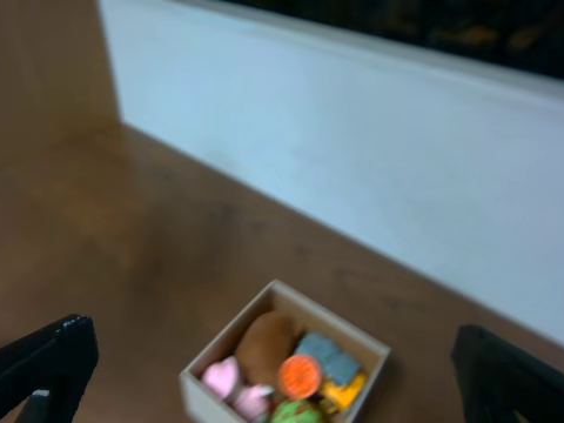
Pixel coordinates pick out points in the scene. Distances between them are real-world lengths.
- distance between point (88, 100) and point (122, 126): 0.12 meters
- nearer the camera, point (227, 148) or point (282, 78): point (282, 78)
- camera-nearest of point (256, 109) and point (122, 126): point (256, 109)
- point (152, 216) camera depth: 0.81 meters
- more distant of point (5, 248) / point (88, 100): point (88, 100)
